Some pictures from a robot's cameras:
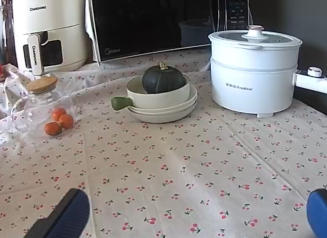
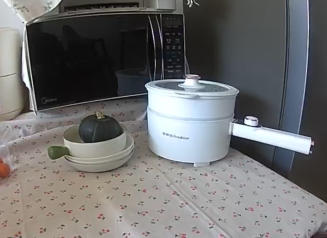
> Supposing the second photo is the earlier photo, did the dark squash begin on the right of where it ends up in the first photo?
no
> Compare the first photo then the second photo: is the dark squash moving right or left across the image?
left
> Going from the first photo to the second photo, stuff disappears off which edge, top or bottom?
bottom
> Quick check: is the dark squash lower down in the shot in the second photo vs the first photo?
yes
